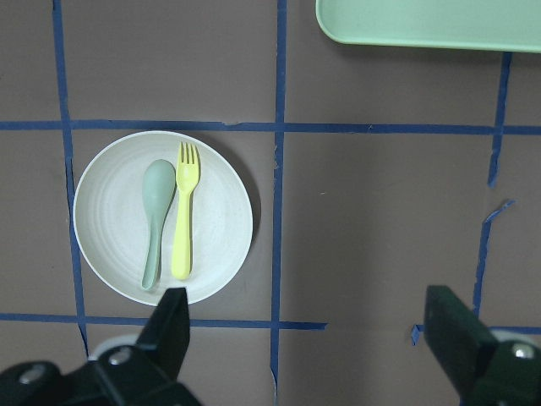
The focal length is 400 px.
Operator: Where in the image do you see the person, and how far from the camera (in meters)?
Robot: no person visible
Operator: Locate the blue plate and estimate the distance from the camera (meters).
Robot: can't see any blue plate
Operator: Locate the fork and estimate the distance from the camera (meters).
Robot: (182, 211), 0.440m
